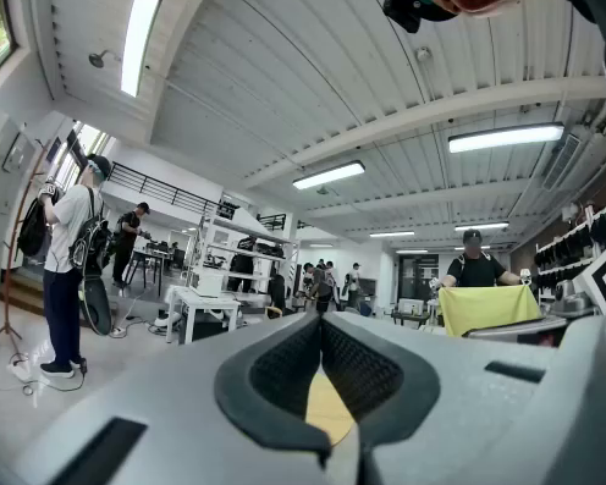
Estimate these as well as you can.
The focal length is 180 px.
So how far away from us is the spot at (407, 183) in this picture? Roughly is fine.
Approximately 283 centimetres
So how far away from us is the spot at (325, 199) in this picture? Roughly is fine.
Approximately 406 centimetres
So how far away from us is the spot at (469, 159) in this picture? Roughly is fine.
Approximately 183 centimetres
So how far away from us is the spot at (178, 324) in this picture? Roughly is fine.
Approximately 250 centimetres
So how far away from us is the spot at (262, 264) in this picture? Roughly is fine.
Approximately 648 centimetres
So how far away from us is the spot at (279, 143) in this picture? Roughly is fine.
Approximately 238 centimetres
